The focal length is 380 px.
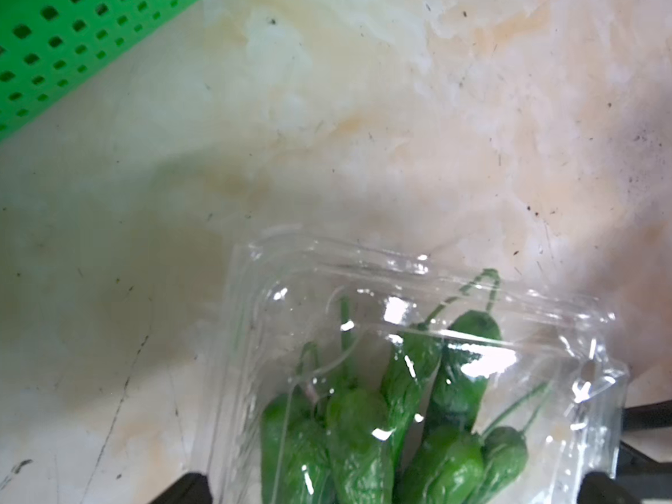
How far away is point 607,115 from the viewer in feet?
0.64

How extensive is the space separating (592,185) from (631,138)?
0.04 m

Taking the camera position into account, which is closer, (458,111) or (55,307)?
(55,307)

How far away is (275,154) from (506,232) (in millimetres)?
115

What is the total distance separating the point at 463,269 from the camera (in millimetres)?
179

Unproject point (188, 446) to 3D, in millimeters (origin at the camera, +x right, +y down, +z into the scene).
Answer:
(-57, 73, 159)

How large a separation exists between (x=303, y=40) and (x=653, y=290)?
0.22 m

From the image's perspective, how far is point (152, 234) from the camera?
16.2 cm

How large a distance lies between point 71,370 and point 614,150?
0.27 m

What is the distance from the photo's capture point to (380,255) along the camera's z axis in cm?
17.4

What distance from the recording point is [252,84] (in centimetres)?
17.0

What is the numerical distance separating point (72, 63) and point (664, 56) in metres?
0.28

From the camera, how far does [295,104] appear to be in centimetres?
17.2

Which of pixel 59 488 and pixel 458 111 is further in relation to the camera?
pixel 458 111

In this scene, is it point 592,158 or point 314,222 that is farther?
point 592,158

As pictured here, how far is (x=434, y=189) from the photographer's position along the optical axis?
0.589 ft

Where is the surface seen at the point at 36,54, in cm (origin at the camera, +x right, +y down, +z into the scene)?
(-7.7, -4.8, 11.6)

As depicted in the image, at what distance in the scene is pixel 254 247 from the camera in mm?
167

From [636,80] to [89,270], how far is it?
0.28 m

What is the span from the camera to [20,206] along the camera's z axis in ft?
0.51

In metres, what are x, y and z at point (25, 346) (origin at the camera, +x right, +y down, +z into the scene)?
(-0.109, 0.032, 0.154)
